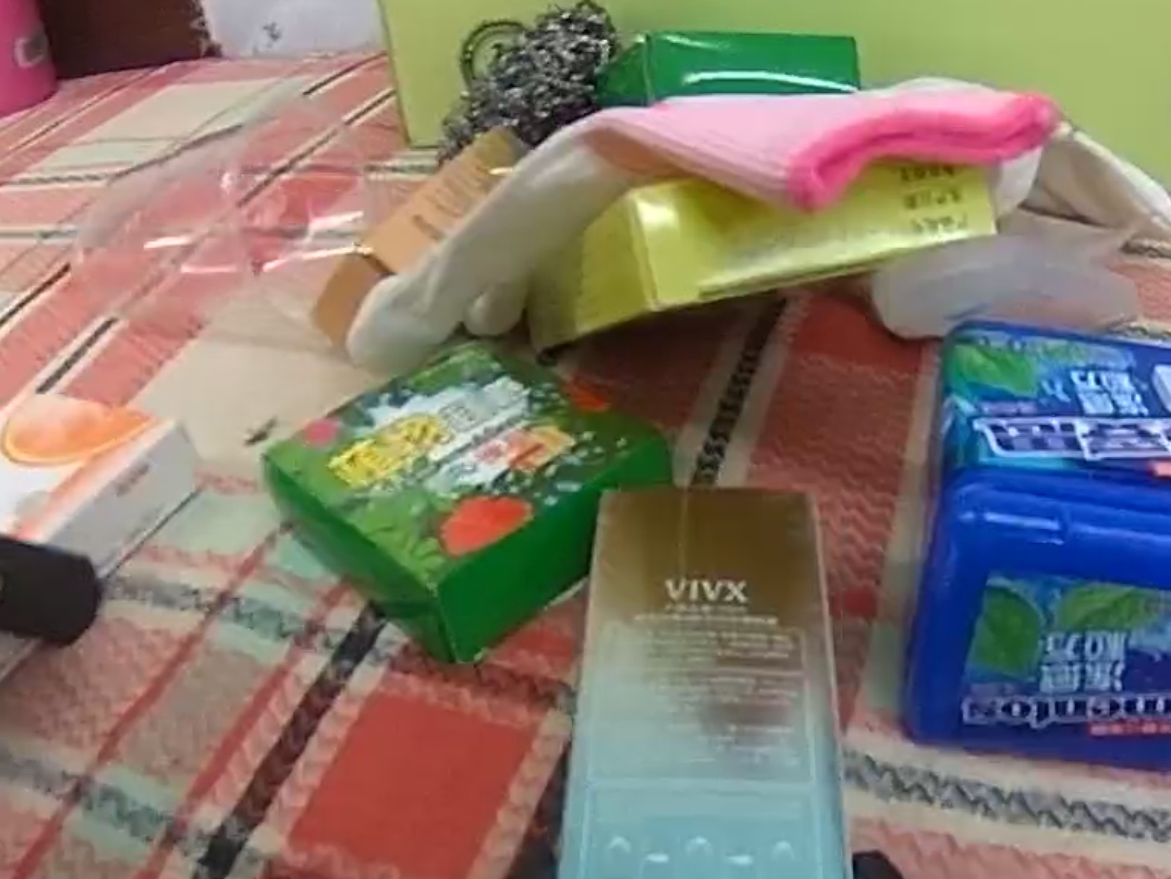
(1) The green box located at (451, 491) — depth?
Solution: 21.1 centimetres
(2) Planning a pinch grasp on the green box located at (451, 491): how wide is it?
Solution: 6.2 centimetres
